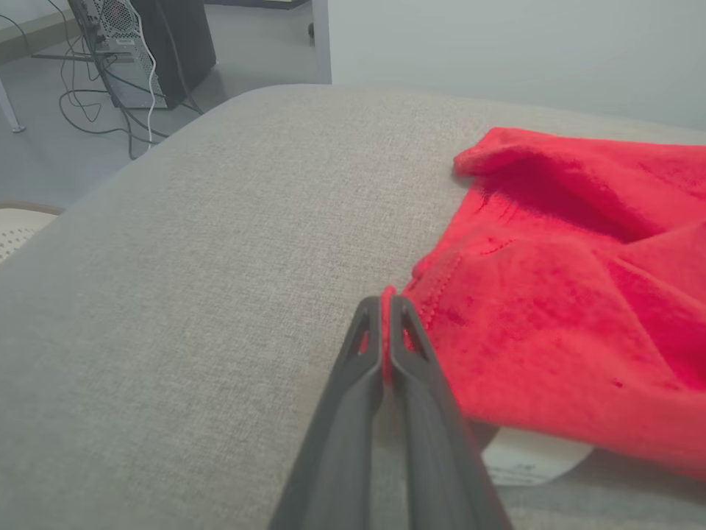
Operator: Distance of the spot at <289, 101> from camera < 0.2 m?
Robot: No
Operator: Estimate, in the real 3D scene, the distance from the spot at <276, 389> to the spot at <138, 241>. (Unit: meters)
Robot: 0.130 m
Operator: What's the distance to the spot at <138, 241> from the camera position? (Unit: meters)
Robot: 0.215 m
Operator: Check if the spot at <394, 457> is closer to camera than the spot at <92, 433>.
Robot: Yes
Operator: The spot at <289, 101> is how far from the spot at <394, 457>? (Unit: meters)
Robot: 0.315 m
